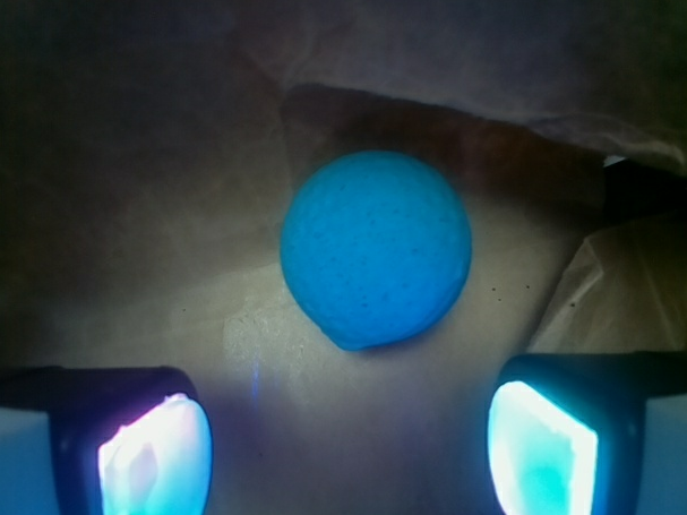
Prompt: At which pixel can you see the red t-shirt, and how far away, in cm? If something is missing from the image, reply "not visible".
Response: not visible

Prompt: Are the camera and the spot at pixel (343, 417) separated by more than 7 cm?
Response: yes

